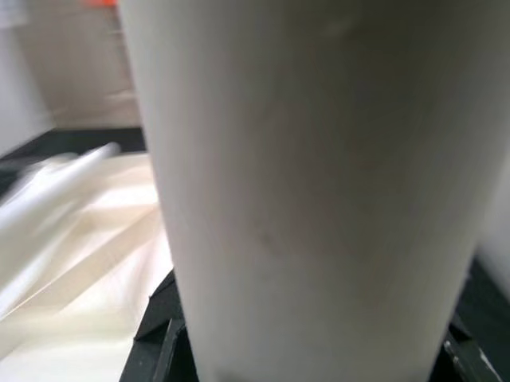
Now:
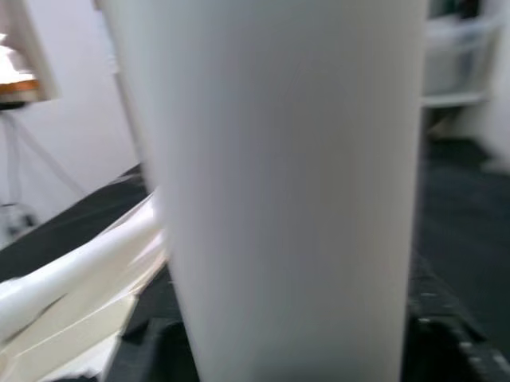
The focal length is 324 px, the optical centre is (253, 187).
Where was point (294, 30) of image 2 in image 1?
out of view
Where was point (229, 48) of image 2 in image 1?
out of view
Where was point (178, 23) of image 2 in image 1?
out of view
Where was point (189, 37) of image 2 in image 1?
out of view
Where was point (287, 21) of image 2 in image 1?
out of view
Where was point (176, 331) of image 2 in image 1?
on the gripper
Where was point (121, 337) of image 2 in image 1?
on the gripper
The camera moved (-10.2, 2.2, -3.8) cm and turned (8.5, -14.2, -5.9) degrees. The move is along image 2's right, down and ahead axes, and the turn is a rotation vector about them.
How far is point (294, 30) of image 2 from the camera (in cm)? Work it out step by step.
Match in image 1: out of view, so can't triangulate
Estimated depth ≈ 4.1 cm
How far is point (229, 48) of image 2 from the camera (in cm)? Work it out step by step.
Match in image 1: out of view, so can't triangulate
Estimated depth ≈ 4.2 cm
